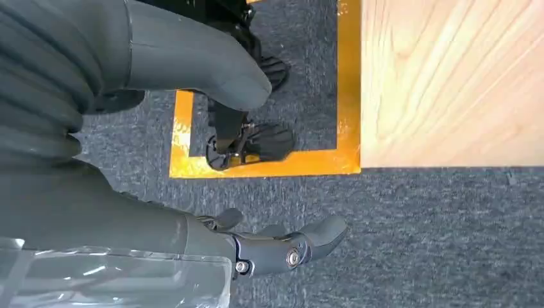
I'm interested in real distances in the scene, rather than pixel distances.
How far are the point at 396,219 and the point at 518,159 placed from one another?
24.5 centimetres

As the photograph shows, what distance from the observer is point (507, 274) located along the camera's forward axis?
0.539 metres

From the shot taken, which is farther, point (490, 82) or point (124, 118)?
point (124, 118)

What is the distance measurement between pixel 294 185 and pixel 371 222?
19.8 centimetres

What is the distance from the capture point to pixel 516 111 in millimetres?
287

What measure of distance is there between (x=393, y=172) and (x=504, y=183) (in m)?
0.213

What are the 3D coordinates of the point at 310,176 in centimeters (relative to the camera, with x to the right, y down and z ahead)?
(9.4, 4.9, 68.6)

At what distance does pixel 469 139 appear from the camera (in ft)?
1.269

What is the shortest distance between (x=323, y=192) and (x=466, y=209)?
301mm

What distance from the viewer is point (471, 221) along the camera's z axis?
0.571 metres

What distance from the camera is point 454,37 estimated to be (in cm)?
17.5

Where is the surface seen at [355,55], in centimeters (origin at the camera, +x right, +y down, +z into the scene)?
(21.2, -25.9, 71.1)

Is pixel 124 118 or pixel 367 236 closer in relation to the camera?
pixel 367 236

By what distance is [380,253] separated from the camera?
2.003 feet

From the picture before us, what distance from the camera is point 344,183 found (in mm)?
660

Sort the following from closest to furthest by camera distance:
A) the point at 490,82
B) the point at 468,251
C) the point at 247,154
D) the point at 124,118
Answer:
the point at 490,82, the point at 468,251, the point at 247,154, the point at 124,118

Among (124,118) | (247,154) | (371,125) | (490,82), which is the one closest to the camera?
(490,82)

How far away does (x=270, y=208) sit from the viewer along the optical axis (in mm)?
700

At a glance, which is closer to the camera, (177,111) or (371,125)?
(371,125)

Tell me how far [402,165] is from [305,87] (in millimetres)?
310

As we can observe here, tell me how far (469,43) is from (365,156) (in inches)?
14.62

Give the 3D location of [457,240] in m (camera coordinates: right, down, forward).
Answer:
(0.386, 0.175, 0.573)

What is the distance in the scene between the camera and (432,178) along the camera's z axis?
60.7cm
